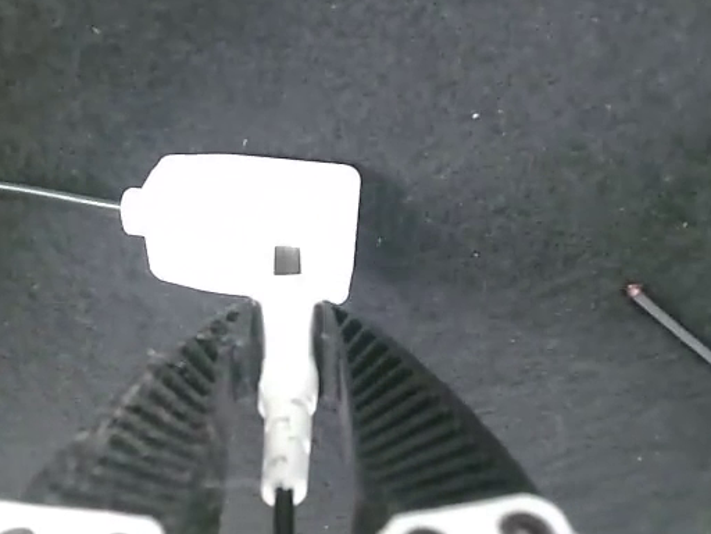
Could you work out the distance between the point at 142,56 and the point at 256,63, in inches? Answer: 1.0 inches
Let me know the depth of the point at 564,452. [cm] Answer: 20.4 centimeters
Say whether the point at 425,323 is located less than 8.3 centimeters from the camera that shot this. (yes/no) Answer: no
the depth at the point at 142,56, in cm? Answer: 13.6 centimeters
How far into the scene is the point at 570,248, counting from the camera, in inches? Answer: 6.3 inches
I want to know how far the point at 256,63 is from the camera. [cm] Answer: 13.5 centimeters
